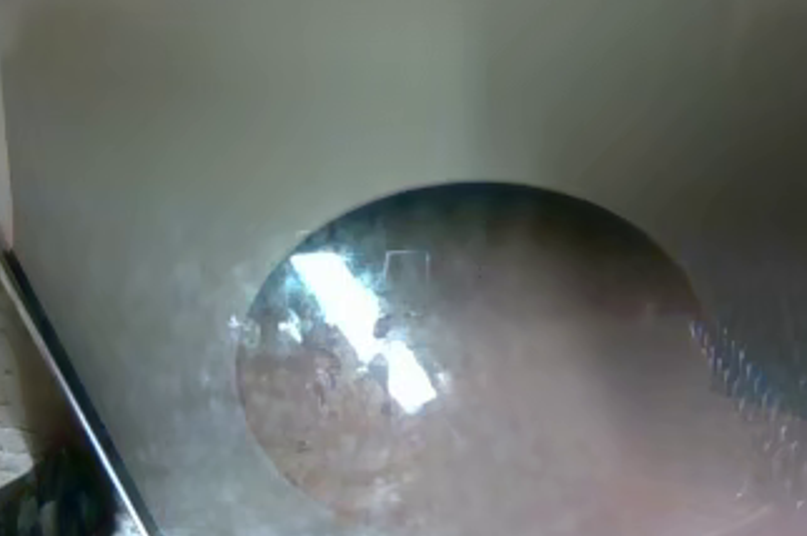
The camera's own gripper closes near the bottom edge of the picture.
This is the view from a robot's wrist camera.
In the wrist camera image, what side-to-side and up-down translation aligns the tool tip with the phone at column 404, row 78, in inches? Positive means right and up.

(-0.2, 2.2)

